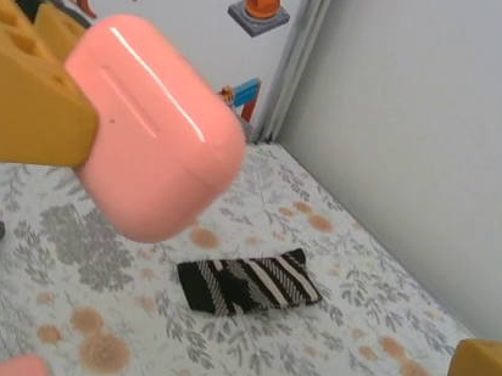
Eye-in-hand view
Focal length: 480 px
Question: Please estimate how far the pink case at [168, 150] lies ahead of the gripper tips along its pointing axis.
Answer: 0.039 m

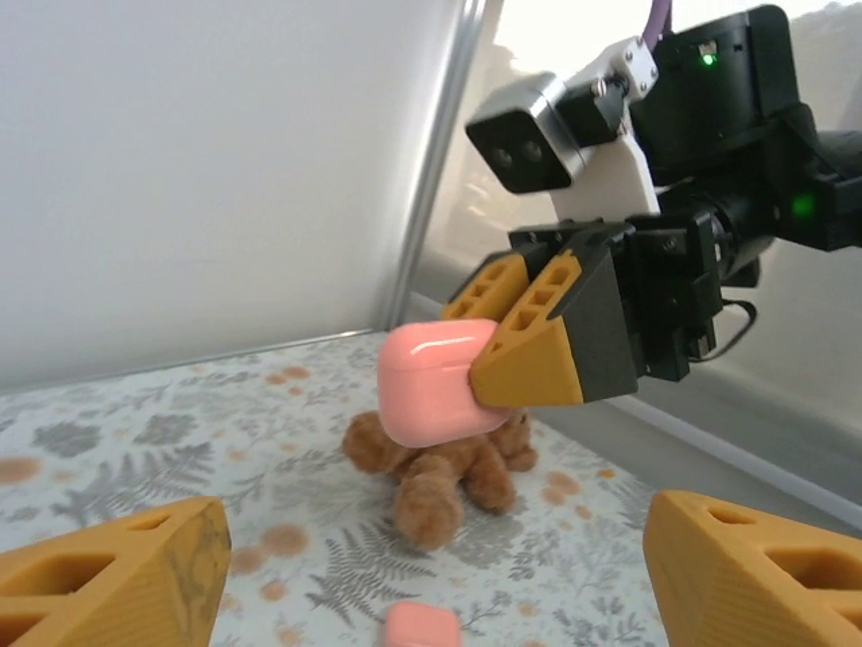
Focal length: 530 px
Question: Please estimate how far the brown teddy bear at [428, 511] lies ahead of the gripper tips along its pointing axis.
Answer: 0.282 m

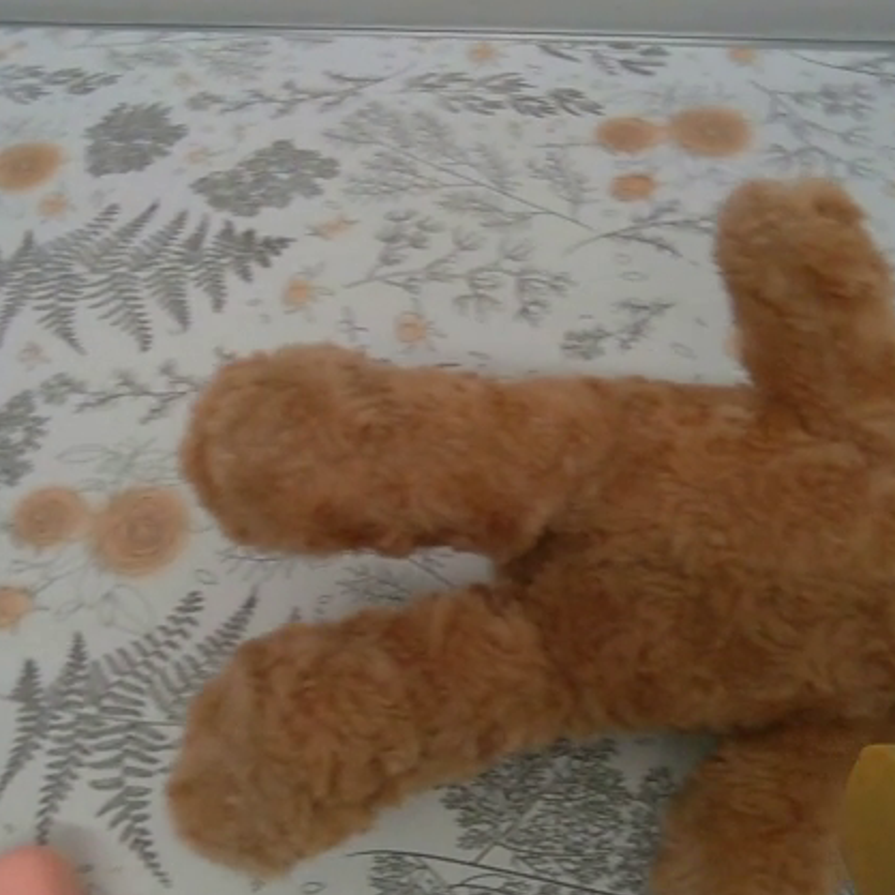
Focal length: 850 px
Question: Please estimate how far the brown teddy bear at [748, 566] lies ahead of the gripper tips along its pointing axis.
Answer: 0.115 m

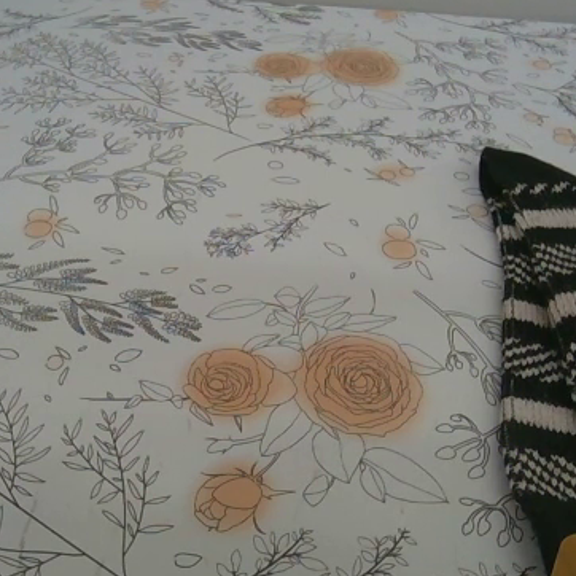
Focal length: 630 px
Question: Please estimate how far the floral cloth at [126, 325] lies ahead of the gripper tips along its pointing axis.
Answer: 0.126 m

